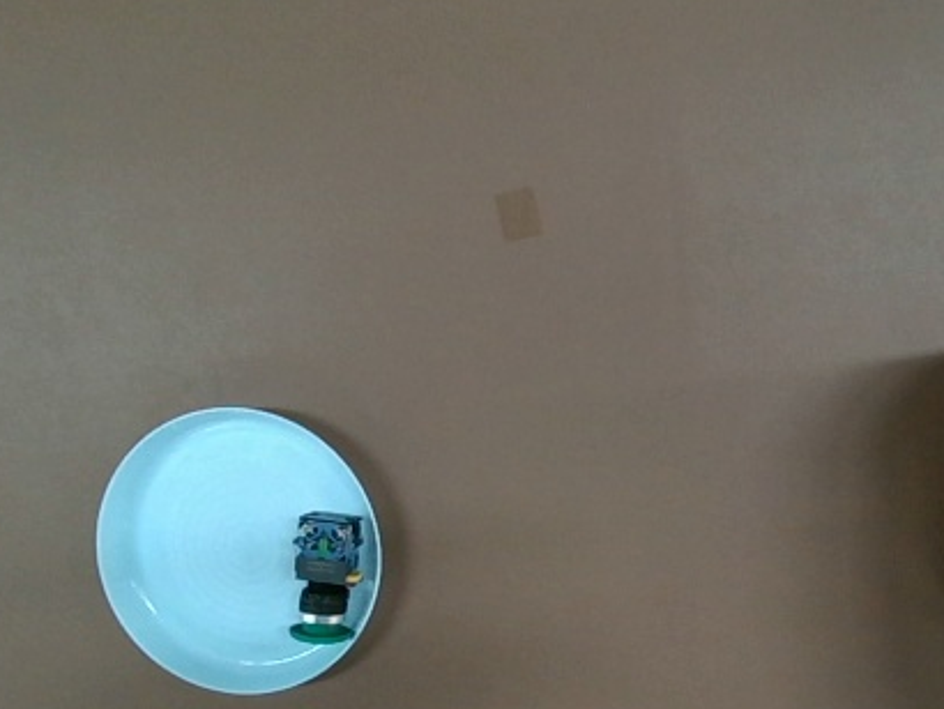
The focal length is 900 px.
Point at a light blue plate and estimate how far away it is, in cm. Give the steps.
Location: (176, 551)
Endpoints: (97, 551), (383, 551)
Size in pixels = 383 − 97 = 286 px
True size ≈ 18.6 cm
Distance = focal length × true size ÷ size in pixels = 900 × 18.6 ÷ 286 = 58.5 cm
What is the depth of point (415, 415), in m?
0.559
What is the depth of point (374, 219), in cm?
54.5
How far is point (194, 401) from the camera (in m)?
0.568
